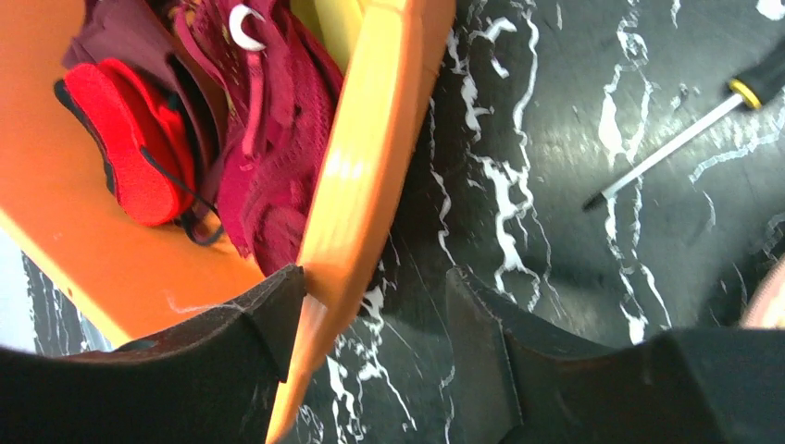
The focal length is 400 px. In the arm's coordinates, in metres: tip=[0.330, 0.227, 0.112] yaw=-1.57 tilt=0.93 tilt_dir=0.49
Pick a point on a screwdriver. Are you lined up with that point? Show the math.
Screwdriver: pixel (666, 148)
Where the gripper would land if lowered vertically: (372, 273)
Error right in the image ≈ 0.095 m
Error up in the image ≈ 0.049 m
Image right, in the arm's axes = (cos(yaw), sin(yaw)) = (cos(-1.57), sin(-1.57)) = (0.001, -1.000)
Image up, in the arm's axes = (-sin(yaw), cos(yaw)) = (1.000, 0.001)
Move = error right × image right + error up × image up = 0.095 × (0.001, -1.000) + 0.049 × (1.000, 0.001) = (0.049, -0.095) m
Goal = tip + move = (0.330, 0.227) + (0.049, -0.095) = (0.379, 0.132) m
Distance to move = √(0.049² + (-0.095)²) = 0.107 m
Lined up (within 0.02 m)? 0.107 ≥ 0.02, so no
